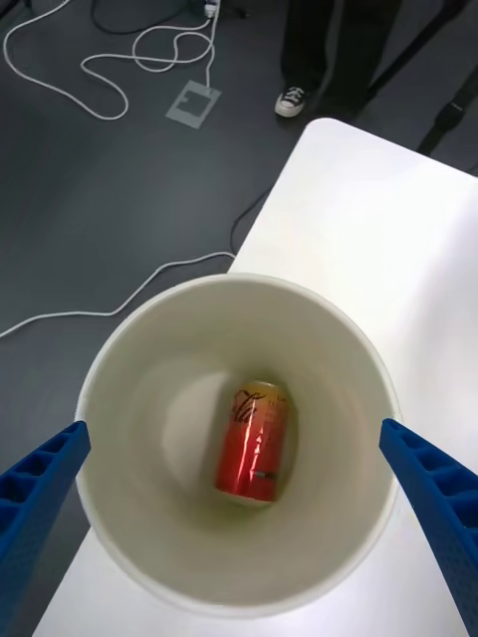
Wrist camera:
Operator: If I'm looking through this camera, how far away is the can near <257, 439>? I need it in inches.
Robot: 14.8
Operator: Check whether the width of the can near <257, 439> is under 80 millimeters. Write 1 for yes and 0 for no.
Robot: 1
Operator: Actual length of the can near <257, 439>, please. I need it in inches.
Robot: 4.4
